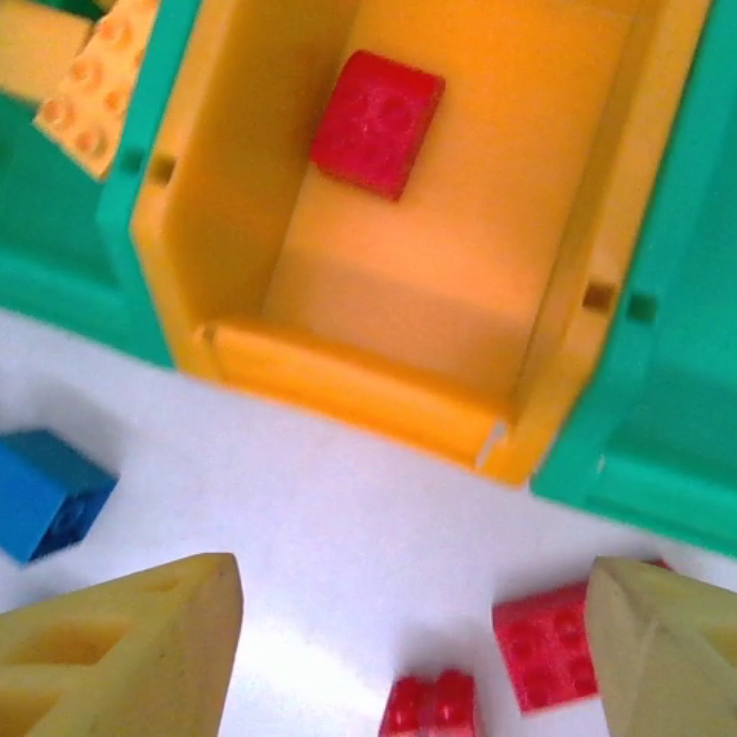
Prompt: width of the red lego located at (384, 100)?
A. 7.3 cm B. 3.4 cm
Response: B. 3.4 cm

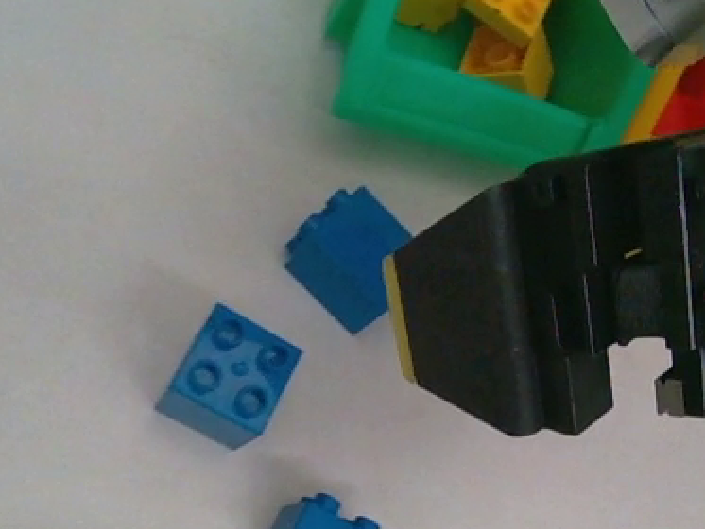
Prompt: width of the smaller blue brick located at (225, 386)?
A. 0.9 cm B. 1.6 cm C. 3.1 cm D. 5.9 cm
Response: C. 3.1 cm

